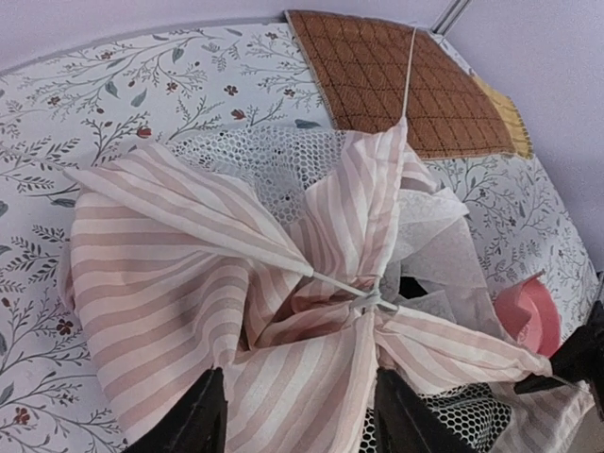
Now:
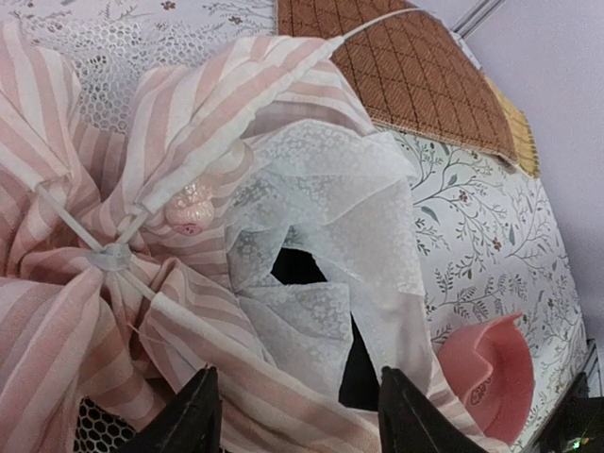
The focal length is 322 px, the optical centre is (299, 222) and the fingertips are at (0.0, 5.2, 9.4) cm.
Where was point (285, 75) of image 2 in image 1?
[397, 168]
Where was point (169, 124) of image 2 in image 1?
[362, 227]
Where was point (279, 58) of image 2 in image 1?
[386, 154]
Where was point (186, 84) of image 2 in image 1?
[358, 196]
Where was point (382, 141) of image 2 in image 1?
[445, 195]
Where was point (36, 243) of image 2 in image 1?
[273, 315]
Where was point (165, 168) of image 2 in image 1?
[369, 250]
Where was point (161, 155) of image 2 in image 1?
[363, 243]
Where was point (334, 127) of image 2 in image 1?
[415, 192]
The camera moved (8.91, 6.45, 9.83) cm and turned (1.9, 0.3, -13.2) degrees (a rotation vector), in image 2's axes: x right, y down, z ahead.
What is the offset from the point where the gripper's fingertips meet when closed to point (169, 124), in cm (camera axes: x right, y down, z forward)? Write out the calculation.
In image 1: (362, 227)
Lens distortion: noticeable, but triangulation still works here
With the camera's turn undone = (362, 227) rotated by (-1.9, -0.3, 13.2) degrees = (356, 252)
Shift in x = 356 - 169 = 187 px
Pixels from centre = 356 - 299 = 57 px
Depth = (focal length * move right - pixels from centre * move ahead) / shift = (322 * 8.91 - 57 * 9.83) / 187 = (2869.02 - 560.31) / 187 = 2308.71 / 187 = 12.3 cm
Right of the camera ≈ -5.5 cm
Down from the camera ≈ -4.1 cm
Offset = (right, down, depth) - fingertips = (-5.5, -4.1, 12.3) - (0.0, 5.2, 9.4) = (-5.5, -9.3, 2.9) cm
Between the fingers? no
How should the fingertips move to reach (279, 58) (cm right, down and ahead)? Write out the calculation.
In image 1: (386, 154)
Lens distortion: too large to triangulate
Depth ≈ 15.4 cm
Right of the camera ≈ -1.0 cm
Down from the camera ≈ -8.5 cm
Offset = (right, down, depth) - fingertips = (-1.0, -8.5, 15.4) - (0.0, 5.2, 9.4) = (-1.0, -13.7, 6.0) cm
Between the fingers? no
